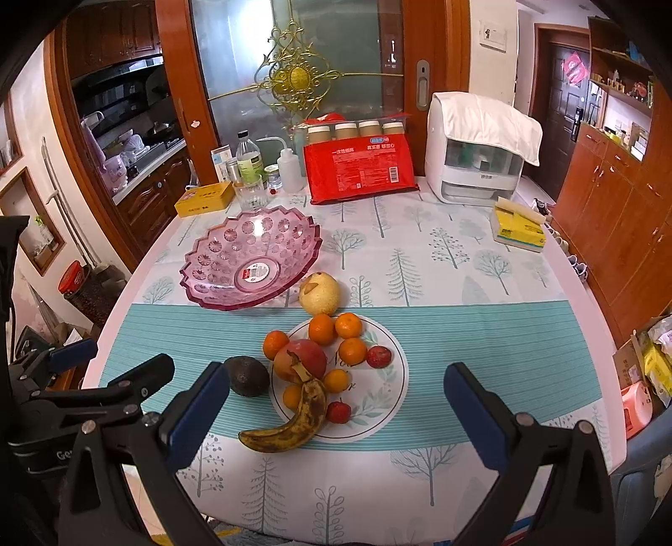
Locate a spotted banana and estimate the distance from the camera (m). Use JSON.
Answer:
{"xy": [294, 424], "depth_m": 0.280}

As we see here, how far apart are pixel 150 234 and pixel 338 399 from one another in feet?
5.376

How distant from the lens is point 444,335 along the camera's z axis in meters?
0.382

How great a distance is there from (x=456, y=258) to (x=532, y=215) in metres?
0.243

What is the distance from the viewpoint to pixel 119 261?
1.113 m

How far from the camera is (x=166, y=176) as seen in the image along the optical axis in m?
1.401

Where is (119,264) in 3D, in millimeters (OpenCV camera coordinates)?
(-1309, -145, 1131)

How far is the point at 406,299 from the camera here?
43.2 cm

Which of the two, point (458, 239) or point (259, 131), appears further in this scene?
point (259, 131)

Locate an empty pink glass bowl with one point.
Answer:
[252,261]

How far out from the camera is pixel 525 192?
6.387ft

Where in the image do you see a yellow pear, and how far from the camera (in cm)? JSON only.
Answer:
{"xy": [319, 293], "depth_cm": 38.4}

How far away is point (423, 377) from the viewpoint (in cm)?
34.0

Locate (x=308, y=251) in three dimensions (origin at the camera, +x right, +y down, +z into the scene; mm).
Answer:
(-52, -68, 458)

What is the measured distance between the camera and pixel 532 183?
82.63 inches

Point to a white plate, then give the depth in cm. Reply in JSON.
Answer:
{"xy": [378, 399], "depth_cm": 32.7}

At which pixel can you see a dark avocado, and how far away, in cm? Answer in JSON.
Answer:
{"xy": [247, 375], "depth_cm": 31.2}

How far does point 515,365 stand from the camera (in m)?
0.329

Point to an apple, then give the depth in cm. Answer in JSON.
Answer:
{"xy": [305, 359], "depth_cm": 31.0}

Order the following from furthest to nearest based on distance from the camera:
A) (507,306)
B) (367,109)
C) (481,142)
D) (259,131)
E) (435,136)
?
1. (259,131)
2. (367,109)
3. (435,136)
4. (481,142)
5. (507,306)

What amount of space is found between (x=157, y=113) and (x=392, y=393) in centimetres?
260.2

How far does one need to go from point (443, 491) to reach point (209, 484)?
31.5 cm

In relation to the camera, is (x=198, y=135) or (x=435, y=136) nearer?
(x=435, y=136)
